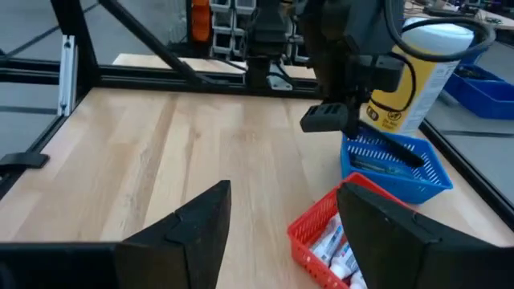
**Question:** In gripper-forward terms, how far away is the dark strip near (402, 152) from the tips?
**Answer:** about 0.32 m

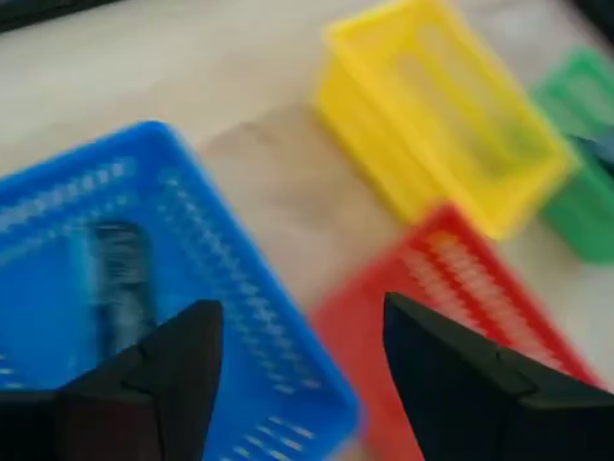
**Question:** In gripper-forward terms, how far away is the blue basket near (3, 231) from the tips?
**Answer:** about 0.06 m

